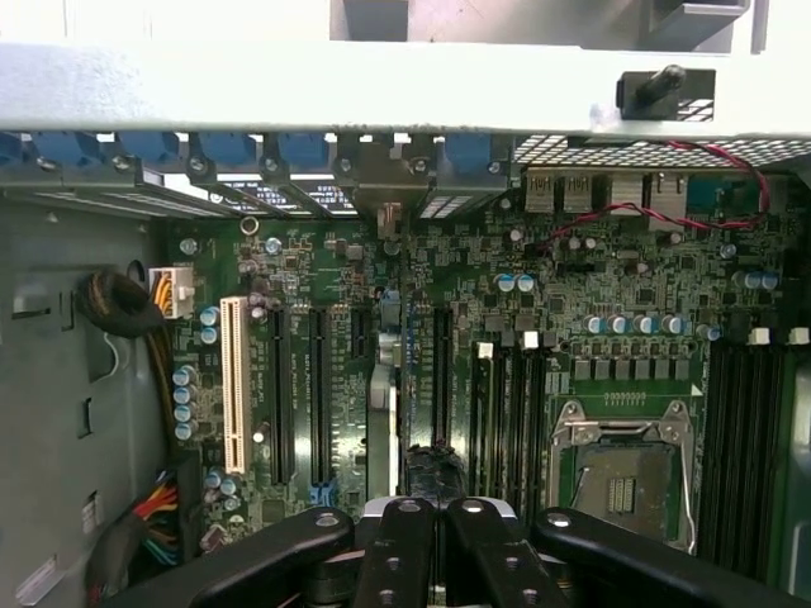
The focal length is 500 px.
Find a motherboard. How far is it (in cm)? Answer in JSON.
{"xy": [520, 354], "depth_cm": 25.1}
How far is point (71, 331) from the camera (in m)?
0.183
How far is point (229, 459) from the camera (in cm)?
24.2
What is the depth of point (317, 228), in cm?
24.5
